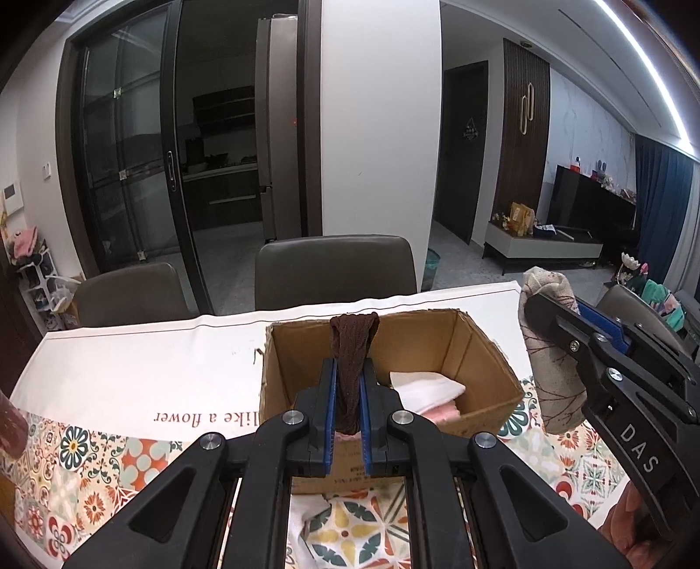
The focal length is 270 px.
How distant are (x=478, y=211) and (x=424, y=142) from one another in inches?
67.06

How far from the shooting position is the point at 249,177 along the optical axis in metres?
2.78

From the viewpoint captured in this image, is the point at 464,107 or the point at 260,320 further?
the point at 464,107

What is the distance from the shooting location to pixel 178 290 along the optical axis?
0.53 meters

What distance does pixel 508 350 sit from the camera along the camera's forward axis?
0.45m

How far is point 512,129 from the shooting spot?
1768mm

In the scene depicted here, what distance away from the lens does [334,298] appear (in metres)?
0.62

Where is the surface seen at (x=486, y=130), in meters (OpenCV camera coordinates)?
(1.404, -1.678, 2.051)

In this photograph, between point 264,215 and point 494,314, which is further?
point 264,215

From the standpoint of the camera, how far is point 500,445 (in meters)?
0.06

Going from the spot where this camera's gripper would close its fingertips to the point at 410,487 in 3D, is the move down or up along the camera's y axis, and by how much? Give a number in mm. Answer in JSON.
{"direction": "down", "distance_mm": 18}

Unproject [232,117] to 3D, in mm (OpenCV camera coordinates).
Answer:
(-1379, -2180, 2506)

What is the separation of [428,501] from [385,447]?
0.03m

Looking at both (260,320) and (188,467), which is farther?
(260,320)

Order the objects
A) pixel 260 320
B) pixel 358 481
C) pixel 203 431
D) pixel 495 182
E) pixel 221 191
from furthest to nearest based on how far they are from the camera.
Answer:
1. pixel 221 191
2. pixel 495 182
3. pixel 260 320
4. pixel 203 431
5. pixel 358 481

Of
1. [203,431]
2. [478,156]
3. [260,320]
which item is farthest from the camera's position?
[478,156]

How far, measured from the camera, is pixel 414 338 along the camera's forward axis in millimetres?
328

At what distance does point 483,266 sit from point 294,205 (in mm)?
1896

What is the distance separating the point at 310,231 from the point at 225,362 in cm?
99.6

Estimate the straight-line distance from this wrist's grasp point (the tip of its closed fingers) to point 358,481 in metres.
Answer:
0.19

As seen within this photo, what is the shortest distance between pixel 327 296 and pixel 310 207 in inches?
30.71

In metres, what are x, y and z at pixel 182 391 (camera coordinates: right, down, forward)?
(-0.275, 0.156, 0.371)

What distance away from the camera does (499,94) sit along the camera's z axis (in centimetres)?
166.7

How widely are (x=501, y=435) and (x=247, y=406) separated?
380 millimetres

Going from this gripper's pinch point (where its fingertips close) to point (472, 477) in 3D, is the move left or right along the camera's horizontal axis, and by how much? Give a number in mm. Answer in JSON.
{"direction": "right", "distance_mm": 37}

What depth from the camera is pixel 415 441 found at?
0.222ft

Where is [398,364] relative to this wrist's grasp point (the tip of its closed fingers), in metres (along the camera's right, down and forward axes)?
(0.069, 0.055, 0.219)
